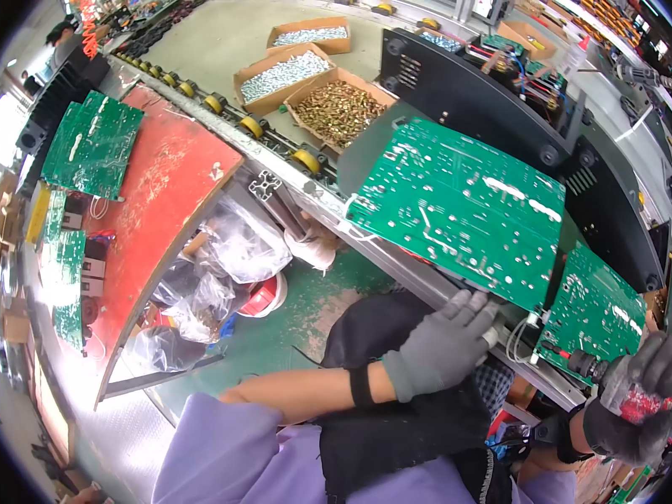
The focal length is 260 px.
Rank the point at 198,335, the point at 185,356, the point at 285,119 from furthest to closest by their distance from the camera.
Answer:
the point at 185,356, the point at 198,335, the point at 285,119

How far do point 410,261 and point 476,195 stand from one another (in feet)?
0.360

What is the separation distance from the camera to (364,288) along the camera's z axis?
3.464ft

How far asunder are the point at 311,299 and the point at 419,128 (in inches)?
35.38

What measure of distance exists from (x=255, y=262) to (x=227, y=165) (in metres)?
0.272

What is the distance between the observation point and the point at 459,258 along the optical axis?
0.738 ft

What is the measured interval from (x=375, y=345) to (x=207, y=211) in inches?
13.97

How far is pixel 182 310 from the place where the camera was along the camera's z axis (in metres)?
0.596

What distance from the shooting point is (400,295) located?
1.480 ft

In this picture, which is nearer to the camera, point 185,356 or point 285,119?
point 285,119

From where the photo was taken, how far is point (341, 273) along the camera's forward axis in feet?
3.539

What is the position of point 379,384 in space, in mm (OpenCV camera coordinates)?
(46, 147, 256)

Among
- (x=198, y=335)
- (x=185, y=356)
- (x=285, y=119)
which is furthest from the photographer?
(x=185, y=356)

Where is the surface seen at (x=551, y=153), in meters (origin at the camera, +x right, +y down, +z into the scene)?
(0.249, -0.113, 0.204)

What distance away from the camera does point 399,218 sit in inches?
9.82

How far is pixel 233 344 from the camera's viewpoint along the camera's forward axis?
3.542 ft

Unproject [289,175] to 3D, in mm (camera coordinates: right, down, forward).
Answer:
(-64, -105, 340)

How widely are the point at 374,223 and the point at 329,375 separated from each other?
0.576 feet

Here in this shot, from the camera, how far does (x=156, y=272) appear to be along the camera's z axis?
13.99 inches

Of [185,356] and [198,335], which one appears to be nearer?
[198,335]

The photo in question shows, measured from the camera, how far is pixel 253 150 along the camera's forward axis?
1.170ft

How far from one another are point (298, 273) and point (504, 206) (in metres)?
0.948
